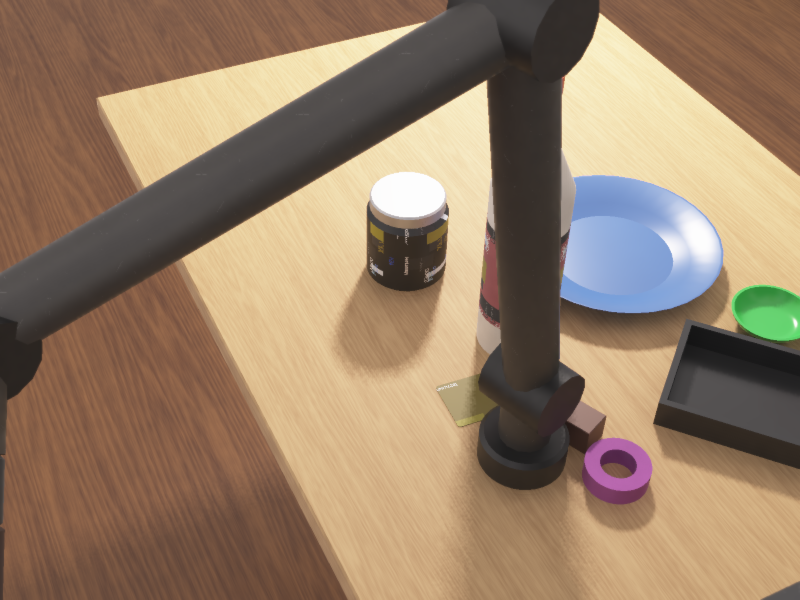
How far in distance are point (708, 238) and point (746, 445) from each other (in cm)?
27.6

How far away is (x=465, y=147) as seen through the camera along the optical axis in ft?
4.418

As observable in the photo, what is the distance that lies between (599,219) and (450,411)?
1.089ft

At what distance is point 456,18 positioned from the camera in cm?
63.6

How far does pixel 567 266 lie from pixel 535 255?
0.414 meters

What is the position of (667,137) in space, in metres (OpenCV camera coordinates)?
(0.327, -0.199, 1.370)

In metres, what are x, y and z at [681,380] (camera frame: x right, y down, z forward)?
(0.269, 0.077, 1.069)

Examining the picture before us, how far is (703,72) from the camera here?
2.985 meters

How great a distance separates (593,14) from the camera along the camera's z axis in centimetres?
64.6

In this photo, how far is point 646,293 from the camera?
1154 mm

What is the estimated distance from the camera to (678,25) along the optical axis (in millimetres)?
3165

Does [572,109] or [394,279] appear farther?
[572,109]

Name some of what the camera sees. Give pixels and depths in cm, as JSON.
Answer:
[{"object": "jar", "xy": [406, 231], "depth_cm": 110.0}, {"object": "bowl", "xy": [768, 313], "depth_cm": 113.8}]

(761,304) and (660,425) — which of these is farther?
(761,304)

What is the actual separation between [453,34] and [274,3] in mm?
2704

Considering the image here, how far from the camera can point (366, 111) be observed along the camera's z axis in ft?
2.088

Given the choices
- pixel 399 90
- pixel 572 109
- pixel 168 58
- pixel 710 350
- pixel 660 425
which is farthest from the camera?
pixel 168 58

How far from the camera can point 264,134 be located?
0.641 metres
